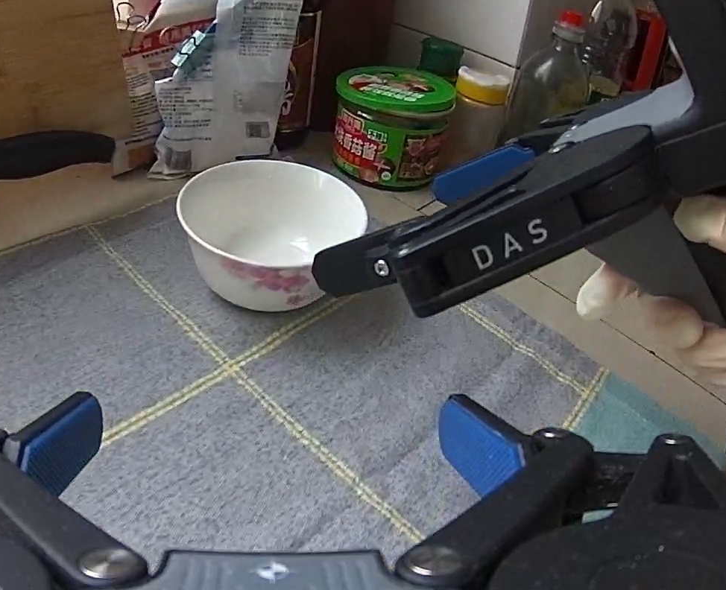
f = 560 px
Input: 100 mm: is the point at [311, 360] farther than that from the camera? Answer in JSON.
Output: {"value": true}
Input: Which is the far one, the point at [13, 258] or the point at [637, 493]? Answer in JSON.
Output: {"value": "point at [13, 258]"}
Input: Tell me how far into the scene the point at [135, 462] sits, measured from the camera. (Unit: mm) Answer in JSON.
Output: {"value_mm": 233}
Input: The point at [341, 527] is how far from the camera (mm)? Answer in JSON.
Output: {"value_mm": 233}
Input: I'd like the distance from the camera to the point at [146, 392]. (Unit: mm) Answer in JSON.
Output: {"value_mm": 265}
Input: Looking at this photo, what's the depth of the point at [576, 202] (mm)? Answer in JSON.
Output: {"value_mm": 133}
